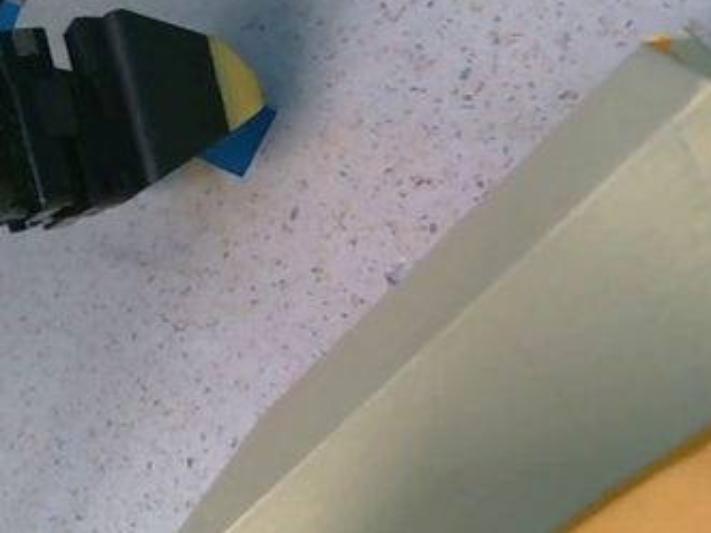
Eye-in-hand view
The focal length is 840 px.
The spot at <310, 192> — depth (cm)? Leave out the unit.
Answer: 32.4
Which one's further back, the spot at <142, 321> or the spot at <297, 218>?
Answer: spot at <142, 321>
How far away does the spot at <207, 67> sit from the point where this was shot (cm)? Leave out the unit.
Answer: 30.3
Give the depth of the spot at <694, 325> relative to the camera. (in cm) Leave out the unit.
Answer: 8.2
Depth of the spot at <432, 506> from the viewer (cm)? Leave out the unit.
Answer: 9.8
